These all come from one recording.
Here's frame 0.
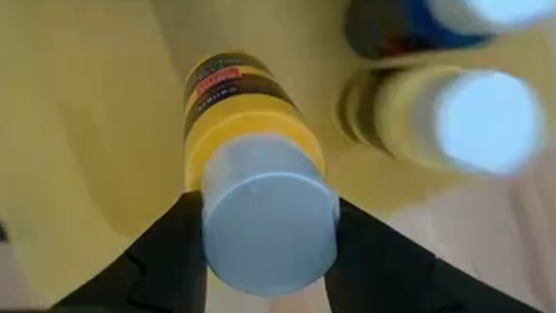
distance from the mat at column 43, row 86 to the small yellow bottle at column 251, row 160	14.6 centimeters
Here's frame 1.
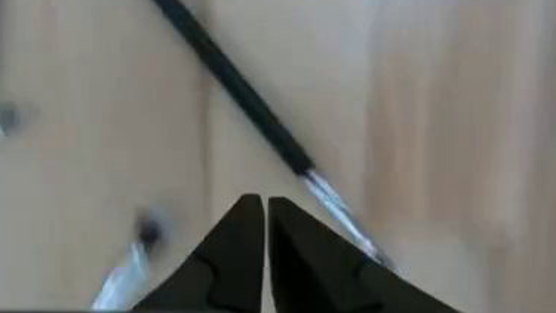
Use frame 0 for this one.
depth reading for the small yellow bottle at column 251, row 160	10.1 centimeters
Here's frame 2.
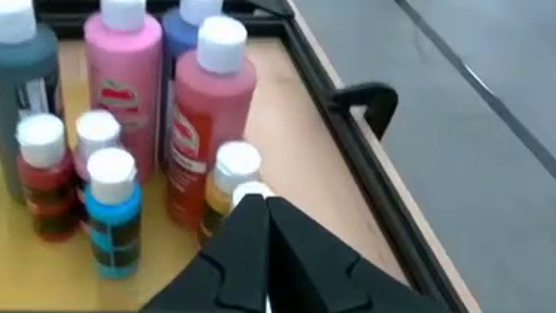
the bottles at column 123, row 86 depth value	30.9 centimeters
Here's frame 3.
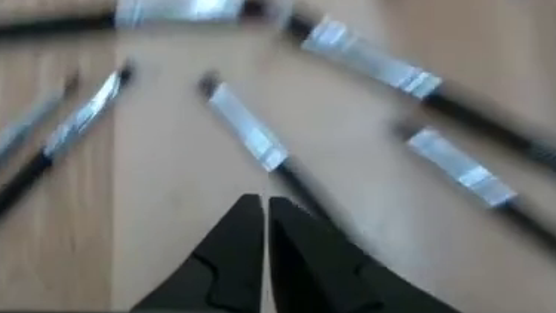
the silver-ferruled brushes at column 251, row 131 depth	14.9 centimeters
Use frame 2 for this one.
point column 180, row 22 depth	31.8 centimeters
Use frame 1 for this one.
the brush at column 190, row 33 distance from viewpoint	12.2 centimeters
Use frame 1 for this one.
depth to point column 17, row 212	13.3 centimeters
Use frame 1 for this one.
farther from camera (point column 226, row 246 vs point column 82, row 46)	point column 82, row 46
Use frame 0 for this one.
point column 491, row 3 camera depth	12.3 centimeters
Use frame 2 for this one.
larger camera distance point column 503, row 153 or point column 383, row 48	point column 383, row 48
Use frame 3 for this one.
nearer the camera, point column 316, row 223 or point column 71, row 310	point column 316, row 223
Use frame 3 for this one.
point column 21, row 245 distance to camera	13.7 centimeters
